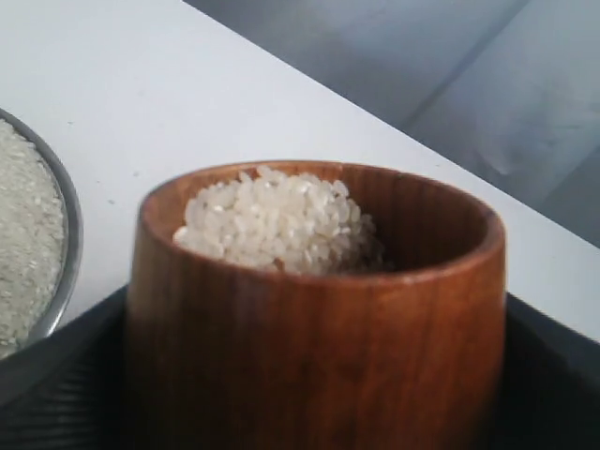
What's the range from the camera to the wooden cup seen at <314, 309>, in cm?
Close to 6 cm.
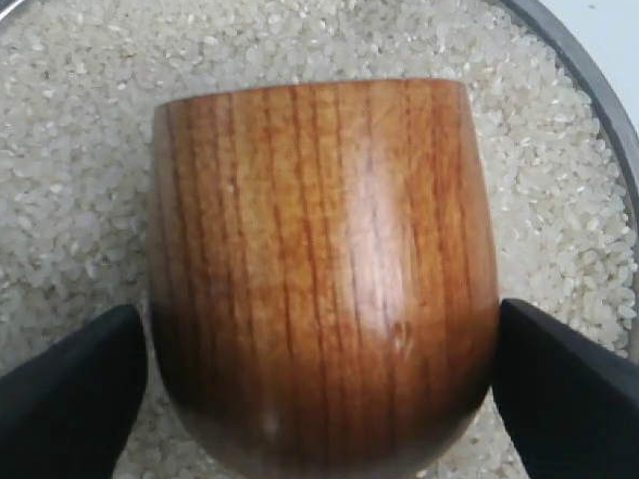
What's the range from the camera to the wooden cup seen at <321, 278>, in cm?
Close to 9 cm.
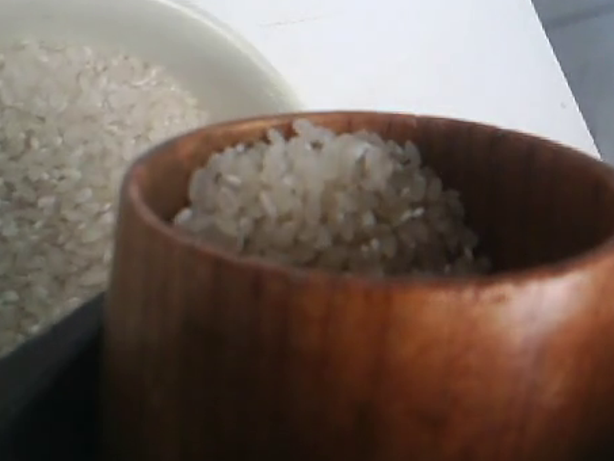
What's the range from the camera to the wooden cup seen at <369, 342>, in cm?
Close to 6 cm.
